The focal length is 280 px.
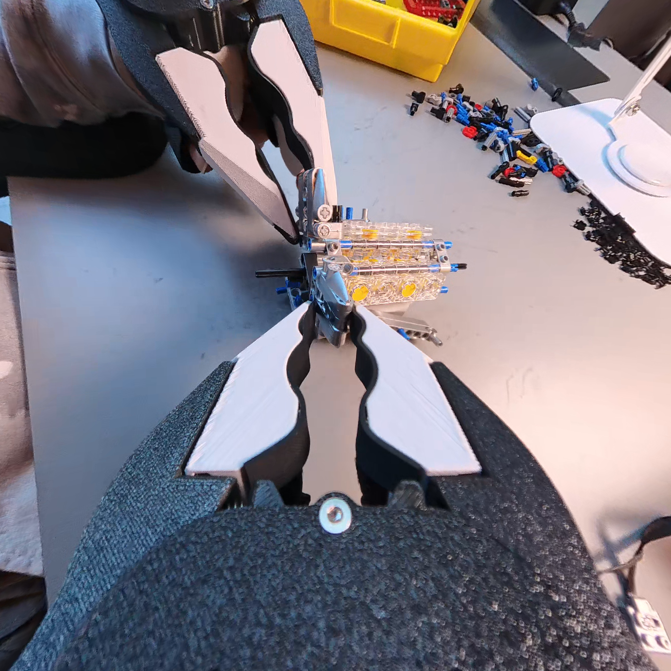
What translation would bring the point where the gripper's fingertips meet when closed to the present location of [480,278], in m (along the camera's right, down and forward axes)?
(0.123, -0.034, 0.086)

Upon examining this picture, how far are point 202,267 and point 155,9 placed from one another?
0.134 m

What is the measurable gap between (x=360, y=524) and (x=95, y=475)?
188 millimetres

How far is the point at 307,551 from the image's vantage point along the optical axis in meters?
0.047

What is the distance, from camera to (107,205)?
23.4 cm

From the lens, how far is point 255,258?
0.227 m

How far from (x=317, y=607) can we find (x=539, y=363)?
9.18 inches

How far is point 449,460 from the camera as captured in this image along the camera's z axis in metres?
0.066

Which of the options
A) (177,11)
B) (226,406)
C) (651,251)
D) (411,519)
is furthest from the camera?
(651,251)

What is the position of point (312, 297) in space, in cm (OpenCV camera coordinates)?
(-1.2, -2.0, 14.9)

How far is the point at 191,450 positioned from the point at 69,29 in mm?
255

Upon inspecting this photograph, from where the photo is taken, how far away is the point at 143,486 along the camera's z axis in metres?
0.060

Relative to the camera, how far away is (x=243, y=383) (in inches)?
3.40

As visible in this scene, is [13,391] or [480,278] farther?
[480,278]

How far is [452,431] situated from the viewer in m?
0.072

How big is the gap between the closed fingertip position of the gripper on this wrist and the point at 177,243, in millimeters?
159

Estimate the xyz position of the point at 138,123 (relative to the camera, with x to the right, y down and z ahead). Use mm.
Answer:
(-171, -184, 244)

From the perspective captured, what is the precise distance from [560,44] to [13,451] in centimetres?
73.9

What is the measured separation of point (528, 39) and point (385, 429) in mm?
609

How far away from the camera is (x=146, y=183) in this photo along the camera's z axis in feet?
0.806

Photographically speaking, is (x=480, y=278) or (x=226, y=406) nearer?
(x=226, y=406)

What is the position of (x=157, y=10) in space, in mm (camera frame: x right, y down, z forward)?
(-81, -149, 129)

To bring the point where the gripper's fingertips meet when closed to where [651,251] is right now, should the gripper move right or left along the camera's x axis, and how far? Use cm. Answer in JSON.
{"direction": "right", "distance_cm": 29.3}

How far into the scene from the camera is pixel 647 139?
322 mm

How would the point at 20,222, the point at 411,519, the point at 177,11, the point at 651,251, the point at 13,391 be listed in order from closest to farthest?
1. the point at 411,519
2. the point at 177,11
3. the point at 13,391
4. the point at 20,222
5. the point at 651,251

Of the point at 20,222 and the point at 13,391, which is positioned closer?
the point at 13,391

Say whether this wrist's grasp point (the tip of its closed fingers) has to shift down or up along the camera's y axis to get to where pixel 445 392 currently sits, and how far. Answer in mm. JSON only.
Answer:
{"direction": "down", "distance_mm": 32}
